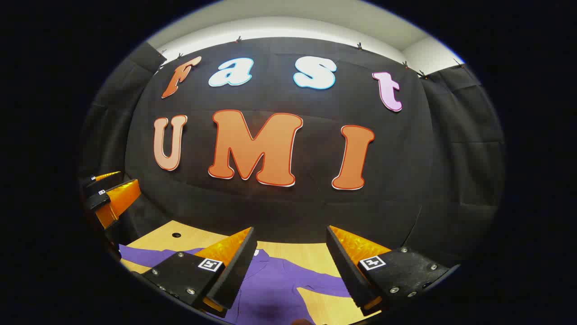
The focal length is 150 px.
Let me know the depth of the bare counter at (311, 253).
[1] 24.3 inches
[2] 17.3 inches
1
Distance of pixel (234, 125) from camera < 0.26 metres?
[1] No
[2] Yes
1
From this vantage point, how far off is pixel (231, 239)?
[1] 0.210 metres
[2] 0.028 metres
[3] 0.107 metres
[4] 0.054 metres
3
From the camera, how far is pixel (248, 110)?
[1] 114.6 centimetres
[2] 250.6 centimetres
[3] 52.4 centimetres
3
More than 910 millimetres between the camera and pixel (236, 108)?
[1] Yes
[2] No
2
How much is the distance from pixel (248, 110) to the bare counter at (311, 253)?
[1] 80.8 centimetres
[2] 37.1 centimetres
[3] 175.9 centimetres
1
